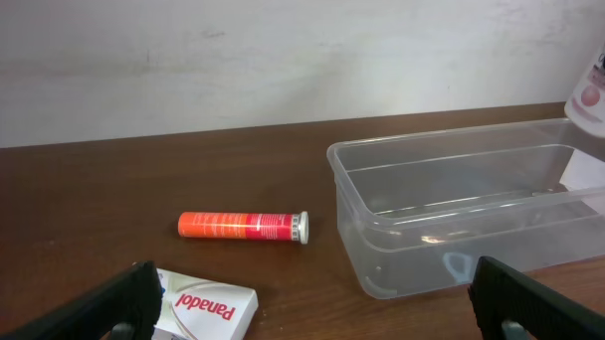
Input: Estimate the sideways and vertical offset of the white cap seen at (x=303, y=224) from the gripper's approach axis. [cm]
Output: left: 1.6 centimeters, down: 13.3 centimeters
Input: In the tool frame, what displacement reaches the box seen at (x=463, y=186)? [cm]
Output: right: 17.9 centimeters, down: 13.1 centimeters, forward: 27.6 centimeters
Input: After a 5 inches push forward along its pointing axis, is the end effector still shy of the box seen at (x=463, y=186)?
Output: yes
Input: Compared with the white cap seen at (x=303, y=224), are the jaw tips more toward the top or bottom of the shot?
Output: bottom
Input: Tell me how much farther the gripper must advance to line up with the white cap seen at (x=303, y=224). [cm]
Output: about 20.2 centimeters
